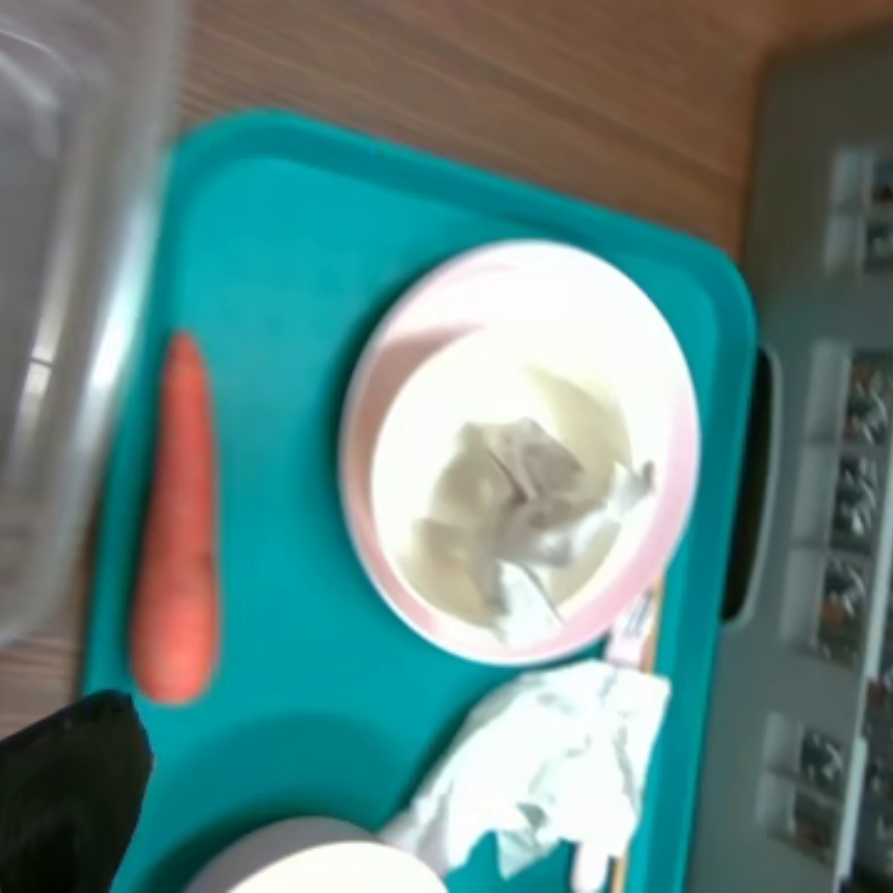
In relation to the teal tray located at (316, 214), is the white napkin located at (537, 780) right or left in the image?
right
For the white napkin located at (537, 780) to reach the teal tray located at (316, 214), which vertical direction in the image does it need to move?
up
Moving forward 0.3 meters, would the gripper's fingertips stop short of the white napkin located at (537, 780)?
no
